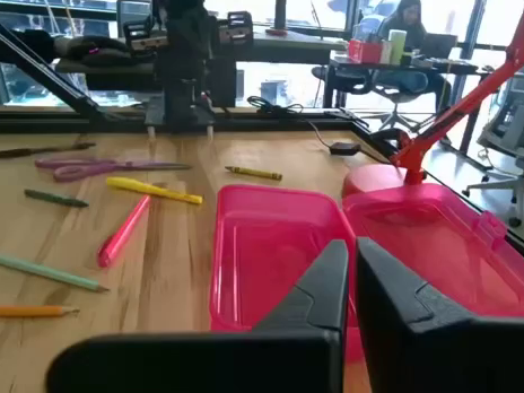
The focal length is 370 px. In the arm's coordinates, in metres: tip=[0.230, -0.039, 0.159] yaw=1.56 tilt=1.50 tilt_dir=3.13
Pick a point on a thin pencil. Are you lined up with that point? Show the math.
Thin pencil: pixel (31, 268)
Where the gripper would land if lowered straight down: below the picture
Offset right in the picture ~ -0.256 m
Offset up in the picture ~ 0.178 m
Picture right, in the arm's axes = (cos(yaw), sin(yaw)) = (cos(1.56), sin(1.56)) = (0.011, 1.000)
Picture up, in the arm's axes = (-sin(yaw), cos(yaw)) = (-1.000, 0.011)
Move = offset right * picture right + offset up * picture up = -0.256 * (0.011, 1.000) + 0.178 * (-1.000, 0.011) = (-0.181, -0.254) m
Goal = tip + move = (0.230, -0.039) + (-0.181, -0.254) = (0.049, -0.293) m
Distance to move = sqrt((-0.181)**2 + (-0.254)**2) = 0.312 m
Lined up (within 0.02 m)? 0.312 >= 0.02, so no
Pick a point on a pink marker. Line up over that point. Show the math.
Pink marker: pixel (108, 251)
Where the gripper would land if lowered straight down: below the picture
Offset right in the picture ~ -0.198 m
Offset up in the picture ~ 0.206 m
Picture right, in the arm's axes = (cos(yaw), sin(yaw)) = (cos(1.56), sin(1.56)) = (0.011, 1.000)
Picture up, in the arm's axes = (-sin(yaw), cos(yaw)) = (-1.000, 0.011)
Move = offset right * picture right + offset up * picture up = -0.198 * (0.011, 1.000) + 0.206 * (-1.000, 0.011) = (-0.208, -0.196) m
Goal = tip + move = (0.230, -0.039) + (-0.208, -0.196) = (0.022, -0.235) m
Distance to move = sqrt((-0.208)**2 + (-0.196)**2) = 0.286 m
Already lined up (within 0.02 m)? 0.286 >= 0.02, so no
